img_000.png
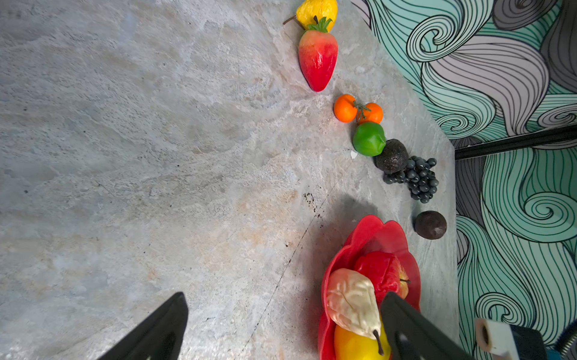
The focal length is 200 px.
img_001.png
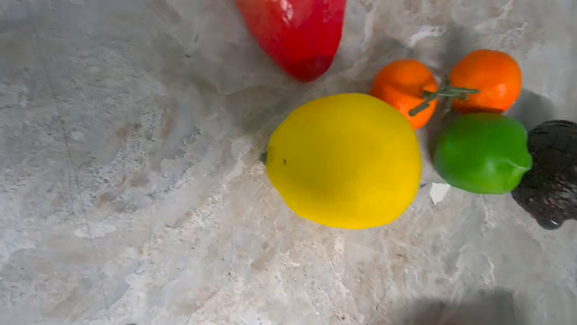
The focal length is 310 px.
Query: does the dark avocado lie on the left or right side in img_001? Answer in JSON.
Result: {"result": "right"}
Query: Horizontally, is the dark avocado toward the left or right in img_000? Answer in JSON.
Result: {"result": "right"}
